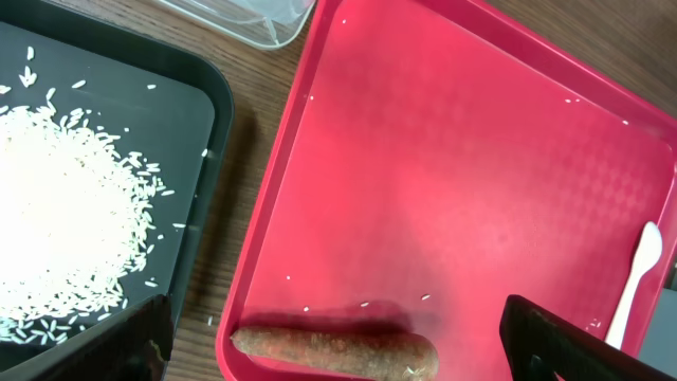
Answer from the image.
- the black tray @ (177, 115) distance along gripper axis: 12.4 centimetres
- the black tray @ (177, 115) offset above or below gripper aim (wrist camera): 2.5 centimetres up
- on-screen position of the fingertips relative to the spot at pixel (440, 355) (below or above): above
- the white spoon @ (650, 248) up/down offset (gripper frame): 12.5 centimetres down
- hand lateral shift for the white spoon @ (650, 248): 30.6 centimetres to the right
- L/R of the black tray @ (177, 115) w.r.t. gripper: left
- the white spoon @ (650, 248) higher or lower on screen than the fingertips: higher
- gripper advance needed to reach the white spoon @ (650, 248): 20.5 centimetres
